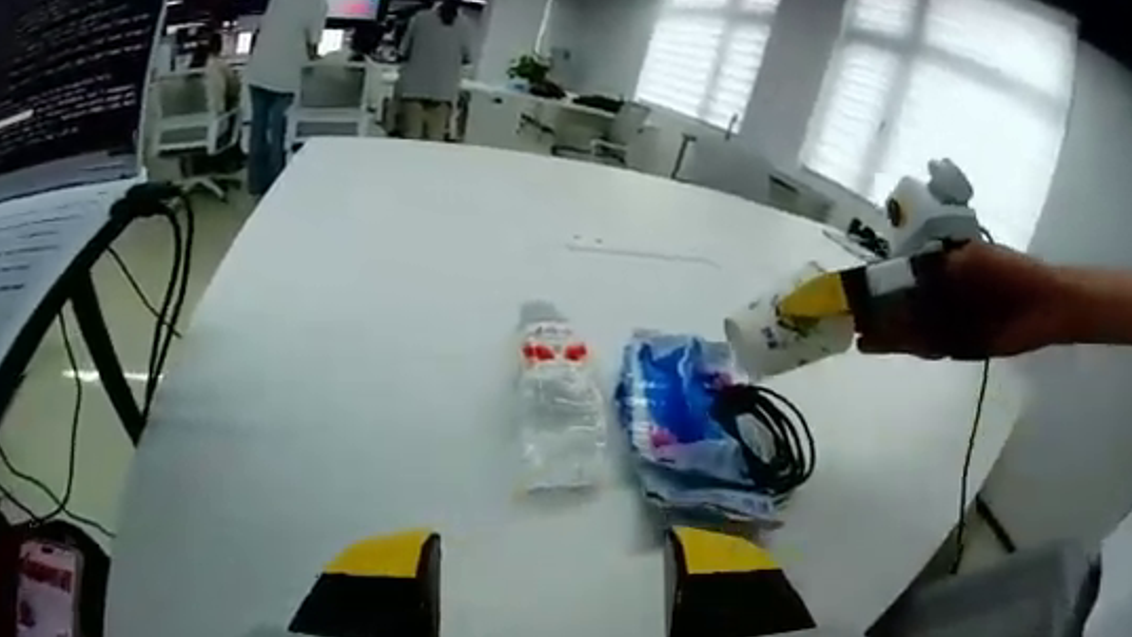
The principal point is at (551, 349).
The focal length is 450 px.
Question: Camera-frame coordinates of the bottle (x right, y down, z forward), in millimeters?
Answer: (1, 42, 295)

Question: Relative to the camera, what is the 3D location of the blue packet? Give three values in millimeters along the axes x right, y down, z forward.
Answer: (95, 69, 313)

